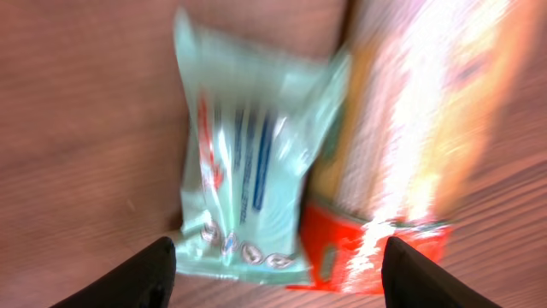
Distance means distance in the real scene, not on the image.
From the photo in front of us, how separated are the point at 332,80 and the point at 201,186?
75mm

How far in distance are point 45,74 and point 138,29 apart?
4.9 cm

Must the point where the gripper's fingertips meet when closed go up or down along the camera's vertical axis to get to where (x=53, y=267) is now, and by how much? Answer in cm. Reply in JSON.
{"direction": "down", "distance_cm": 3.2}

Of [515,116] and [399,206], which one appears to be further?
[515,116]

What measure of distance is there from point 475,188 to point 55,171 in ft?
0.80

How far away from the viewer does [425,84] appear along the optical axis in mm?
110

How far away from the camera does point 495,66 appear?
0.11 metres

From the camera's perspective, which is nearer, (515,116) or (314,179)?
(314,179)

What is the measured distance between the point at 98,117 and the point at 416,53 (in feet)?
0.48

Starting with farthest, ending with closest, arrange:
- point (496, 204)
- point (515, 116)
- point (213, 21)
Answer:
point (496, 204) → point (515, 116) → point (213, 21)

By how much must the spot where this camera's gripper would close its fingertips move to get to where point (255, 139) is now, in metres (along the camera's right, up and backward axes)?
(-0.007, 0.040, -0.019)

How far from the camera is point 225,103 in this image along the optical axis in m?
0.12

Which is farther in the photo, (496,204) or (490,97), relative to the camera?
(496,204)

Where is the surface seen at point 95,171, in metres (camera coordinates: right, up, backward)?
(-0.094, -0.009, -0.145)

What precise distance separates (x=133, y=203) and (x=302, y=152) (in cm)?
10.0

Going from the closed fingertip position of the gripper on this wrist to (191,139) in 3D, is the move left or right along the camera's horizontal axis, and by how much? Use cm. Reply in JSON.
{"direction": "left", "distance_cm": 4.2}

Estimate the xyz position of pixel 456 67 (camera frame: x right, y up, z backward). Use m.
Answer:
(0.071, 0.034, -0.107)

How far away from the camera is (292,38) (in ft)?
0.43

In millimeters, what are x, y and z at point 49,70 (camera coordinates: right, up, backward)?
(-104, 39, -127)

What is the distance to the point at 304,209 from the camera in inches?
5.65

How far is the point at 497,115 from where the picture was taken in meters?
0.16

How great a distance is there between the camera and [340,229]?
0.440 feet

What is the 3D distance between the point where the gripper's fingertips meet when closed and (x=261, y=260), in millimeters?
48

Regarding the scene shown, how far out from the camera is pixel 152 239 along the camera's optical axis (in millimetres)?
162

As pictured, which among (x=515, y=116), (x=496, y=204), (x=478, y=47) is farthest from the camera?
(x=496, y=204)

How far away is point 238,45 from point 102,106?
0.07 m

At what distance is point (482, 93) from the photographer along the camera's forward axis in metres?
0.11
